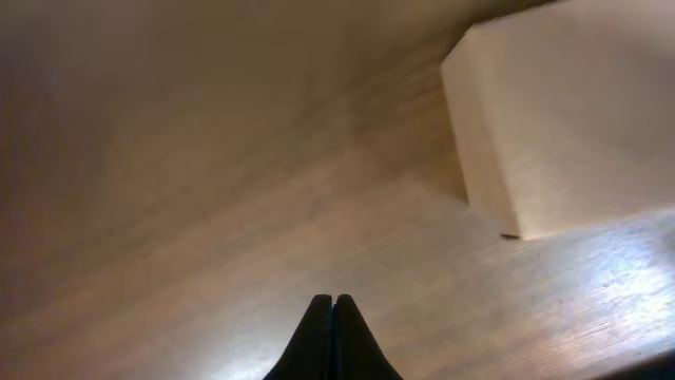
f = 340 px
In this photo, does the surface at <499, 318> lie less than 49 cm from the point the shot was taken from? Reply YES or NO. YES
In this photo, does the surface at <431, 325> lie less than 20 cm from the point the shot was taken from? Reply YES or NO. NO
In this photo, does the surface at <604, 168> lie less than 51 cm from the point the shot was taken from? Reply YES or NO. YES
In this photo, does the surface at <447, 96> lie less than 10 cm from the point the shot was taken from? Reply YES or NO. NO
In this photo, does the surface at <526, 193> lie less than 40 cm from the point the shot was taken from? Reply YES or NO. YES
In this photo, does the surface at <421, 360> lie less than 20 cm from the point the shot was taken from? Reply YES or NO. NO
